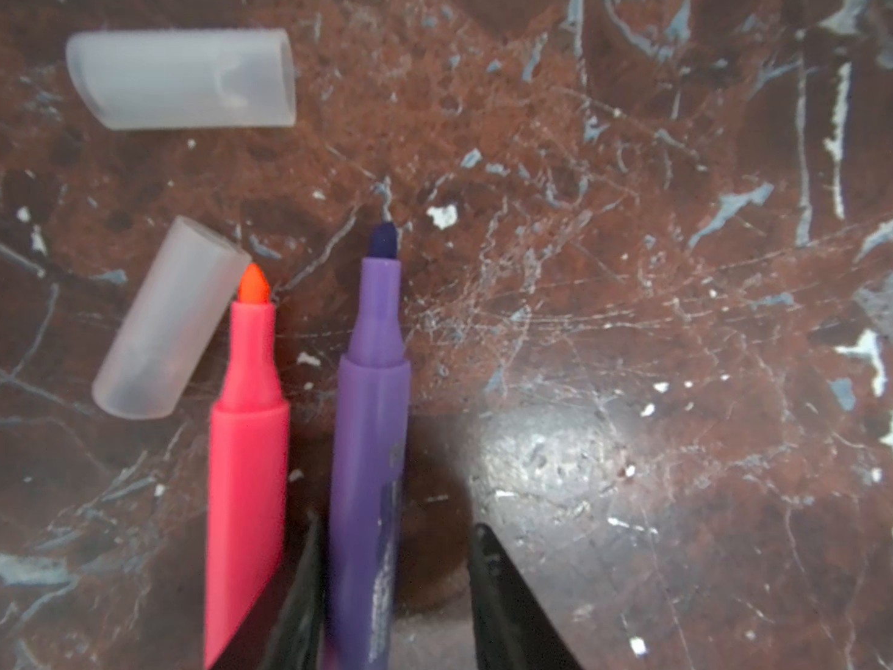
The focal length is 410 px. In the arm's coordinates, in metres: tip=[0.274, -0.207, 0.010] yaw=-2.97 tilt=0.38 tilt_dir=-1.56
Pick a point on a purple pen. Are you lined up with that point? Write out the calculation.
Purple pen: at (369, 432)
Where the gripper would land: (392, 552)
Gap right in the image ≈ -0.006 m
Gap up in the image ≈ 0.030 m
Image right, in the arm's axes = (cos(yaw), sin(yaw)) = (cos(-2.97), sin(-2.97)) = (-0.985, -0.171)
Image up, in the arm's axes = (-sin(yaw), cos(yaw)) = (0.171, -0.985)
Move = gap right × image right + gap up × image up = -0.006 × (-0.985, -0.171) + 0.030 × (0.171, -0.985) = (0.011, -0.029) m
Target = tip + move = (0.274, -0.207) + (0.011, -0.029) = (0.285, -0.236) m
Distance to move = √(0.011² + (-0.029)²) = 0.031 m
Lined up (within 0.02 m)? 0.031 ≥ 0.02, so no
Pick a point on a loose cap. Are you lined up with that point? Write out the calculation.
Loose cap: at (171, 321)
Where the gripper would land: (392, 552)
Gap right in the image ≈ -0.043 m
Gap up in the image ≈ 0.050 m
Image right, in the arm's axes = (cos(yaw), sin(yaw)) = (cos(-2.97), sin(-2.97)) = (-0.985, -0.171)
Image up, in the arm's axes = (-sin(yaw), cos(yaw)) = (0.171, -0.985)
Move = gap right × image right + gap up × image up = -0.043 × (-0.985, -0.171) + 0.050 × (0.171, -0.985) = (0.051, -0.042) m
Target = tip + move = (0.274, -0.207) + (0.051, -0.042) = (0.325, -0.249) m
Distance to move = √(0.051² + (-0.042)²) = 0.066 m
Lined up (within 0.02 m)? 0.066 ≥ 0.02, so no
